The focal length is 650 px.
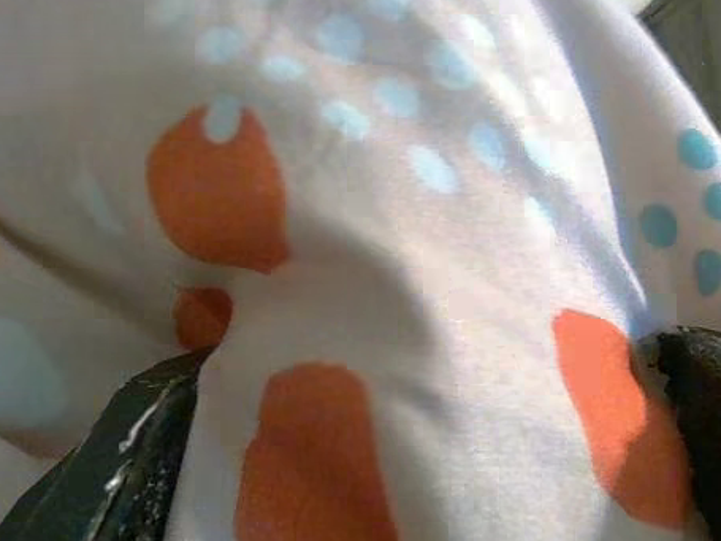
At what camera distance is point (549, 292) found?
0.088 m

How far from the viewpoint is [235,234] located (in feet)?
0.289

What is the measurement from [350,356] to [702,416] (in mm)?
51

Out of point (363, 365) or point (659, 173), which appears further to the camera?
point (659, 173)

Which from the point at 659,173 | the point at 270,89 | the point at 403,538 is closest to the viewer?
the point at 403,538

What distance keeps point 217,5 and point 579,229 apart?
0.064m

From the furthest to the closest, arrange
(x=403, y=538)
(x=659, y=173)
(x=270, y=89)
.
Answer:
(x=659, y=173) > (x=270, y=89) > (x=403, y=538)

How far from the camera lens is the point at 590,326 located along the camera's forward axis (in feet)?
0.295

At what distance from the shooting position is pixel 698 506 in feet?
0.277

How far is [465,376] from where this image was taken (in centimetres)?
7.2

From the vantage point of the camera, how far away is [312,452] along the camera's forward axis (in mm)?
74

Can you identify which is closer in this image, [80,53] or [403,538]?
[403,538]

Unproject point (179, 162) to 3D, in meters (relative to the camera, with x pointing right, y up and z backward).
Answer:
(-0.025, 0.015, -0.091)

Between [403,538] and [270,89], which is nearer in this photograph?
[403,538]

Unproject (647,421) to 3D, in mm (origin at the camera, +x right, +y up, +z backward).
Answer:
(39, -21, -85)

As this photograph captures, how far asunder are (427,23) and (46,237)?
0.071 metres

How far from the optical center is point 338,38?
0.318ft

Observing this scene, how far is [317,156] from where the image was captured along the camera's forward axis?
85 millimetres

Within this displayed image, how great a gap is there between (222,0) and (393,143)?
3.7 centimetres

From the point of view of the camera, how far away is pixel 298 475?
0.242 ft

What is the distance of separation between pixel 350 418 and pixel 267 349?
0.050 feet

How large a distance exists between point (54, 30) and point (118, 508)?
0.078 m

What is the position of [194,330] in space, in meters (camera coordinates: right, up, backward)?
(-0.026, -0.010, -0.101)
